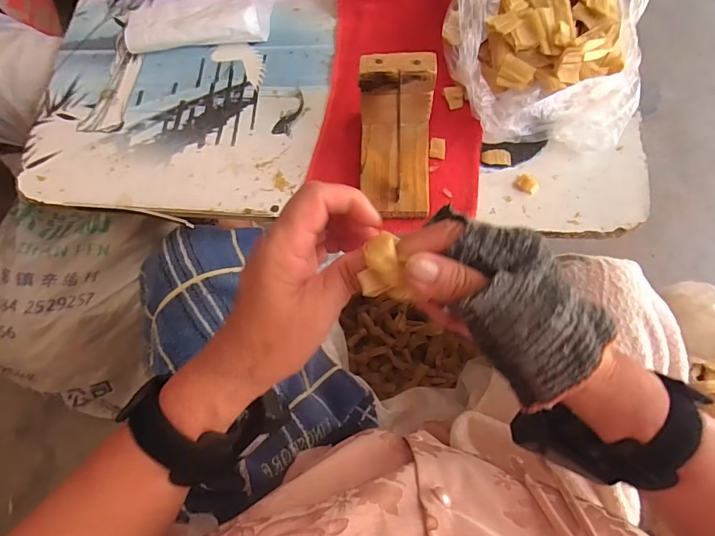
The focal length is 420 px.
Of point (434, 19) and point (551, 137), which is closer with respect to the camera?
point (551, 137)

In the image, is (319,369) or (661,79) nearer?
(319,369)

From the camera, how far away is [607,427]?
228 millimetres

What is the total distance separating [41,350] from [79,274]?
13.4 cm

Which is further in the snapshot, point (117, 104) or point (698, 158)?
point (698, 158)

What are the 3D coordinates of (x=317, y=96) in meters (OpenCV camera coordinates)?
(-0.040, -0.172, 0.418)

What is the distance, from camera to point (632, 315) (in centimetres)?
35.9

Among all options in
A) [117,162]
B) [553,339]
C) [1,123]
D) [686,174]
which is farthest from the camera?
[686,174]

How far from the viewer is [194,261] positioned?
0.407 meters

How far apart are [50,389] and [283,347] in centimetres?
72.6

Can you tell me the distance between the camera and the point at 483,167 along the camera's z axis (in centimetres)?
38.1

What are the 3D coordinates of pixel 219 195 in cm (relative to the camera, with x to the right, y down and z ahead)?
(-13.0, -6.9, 39.5)

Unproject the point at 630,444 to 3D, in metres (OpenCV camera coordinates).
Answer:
(0.147, 0.095, 0.226)

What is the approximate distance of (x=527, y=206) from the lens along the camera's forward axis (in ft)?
1.201

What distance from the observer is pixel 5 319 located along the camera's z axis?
65.4 centimetres

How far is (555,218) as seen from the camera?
0.359m

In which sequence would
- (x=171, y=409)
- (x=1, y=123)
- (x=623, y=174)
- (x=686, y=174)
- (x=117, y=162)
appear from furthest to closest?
(x=686, y=174) > (x=1, y=123) > (x=117, y=162) > (x=623, y=174) > (x=171, y=409)

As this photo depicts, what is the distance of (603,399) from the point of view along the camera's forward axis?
21.9cm

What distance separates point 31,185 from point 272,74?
262 millimetres

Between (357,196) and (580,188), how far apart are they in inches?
9.32

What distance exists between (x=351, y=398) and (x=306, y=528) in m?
0.263

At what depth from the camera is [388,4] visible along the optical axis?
0.435 m

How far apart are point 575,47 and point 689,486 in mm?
330
